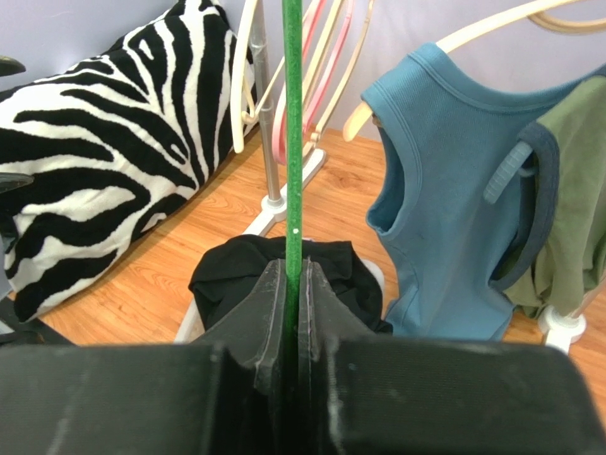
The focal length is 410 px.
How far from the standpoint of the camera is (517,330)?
63.6 centimetres

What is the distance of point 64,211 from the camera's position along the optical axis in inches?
26.18

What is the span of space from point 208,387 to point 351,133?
353mm

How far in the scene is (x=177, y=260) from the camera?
77.2 centimetres

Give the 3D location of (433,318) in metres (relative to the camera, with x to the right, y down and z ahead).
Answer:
(0.184, 0.128, 0.579)

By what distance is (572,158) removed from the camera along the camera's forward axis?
0.339 m

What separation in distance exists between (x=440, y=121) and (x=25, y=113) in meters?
0.624

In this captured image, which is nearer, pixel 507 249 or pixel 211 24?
pixel 507 249

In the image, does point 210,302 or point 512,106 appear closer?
point 512,106

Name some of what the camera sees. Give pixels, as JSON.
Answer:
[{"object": "green hanger", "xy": [293, 114]}]

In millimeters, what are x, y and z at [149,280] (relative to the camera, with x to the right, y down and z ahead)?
(-285, 99, 745)

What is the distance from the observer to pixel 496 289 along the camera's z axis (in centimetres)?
54.3

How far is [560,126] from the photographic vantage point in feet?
1.024

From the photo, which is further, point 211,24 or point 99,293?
point 211,24

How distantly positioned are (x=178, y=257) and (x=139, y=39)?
1.425ft

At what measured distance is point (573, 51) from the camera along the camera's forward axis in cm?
64.5

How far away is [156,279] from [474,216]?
0.556 m

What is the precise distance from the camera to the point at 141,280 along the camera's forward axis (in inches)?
29.37
